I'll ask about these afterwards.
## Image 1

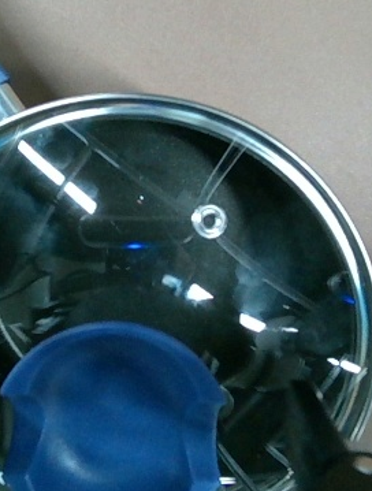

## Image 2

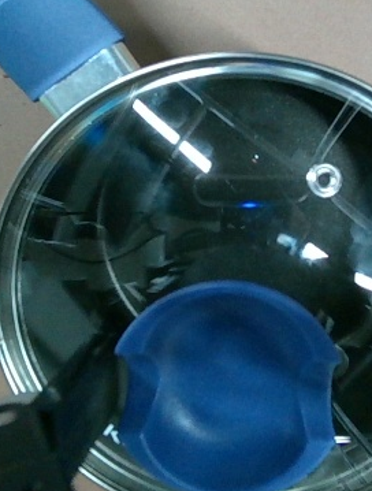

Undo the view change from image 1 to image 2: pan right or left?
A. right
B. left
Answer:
A. right
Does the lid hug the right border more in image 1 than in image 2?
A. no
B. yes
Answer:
A. no
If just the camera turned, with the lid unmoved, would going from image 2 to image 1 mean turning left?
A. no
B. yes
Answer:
A. no
